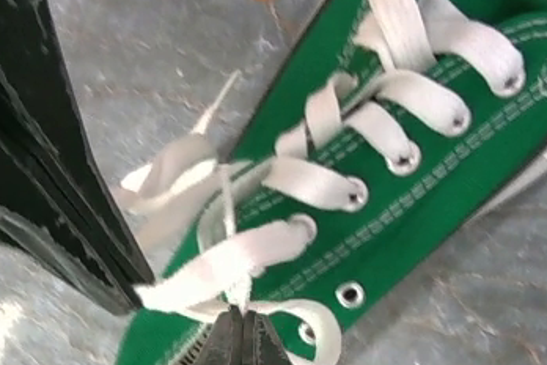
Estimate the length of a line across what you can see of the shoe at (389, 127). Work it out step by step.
Actual size ≈ 8.0 cm
Opposite edges: (299, 42), (479, 213)
Size in the image = √((479 − 299)² + (213 − 42)²) = 248 px
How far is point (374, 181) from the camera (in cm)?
17.1
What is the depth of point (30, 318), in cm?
29.7
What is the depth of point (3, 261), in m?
0.302
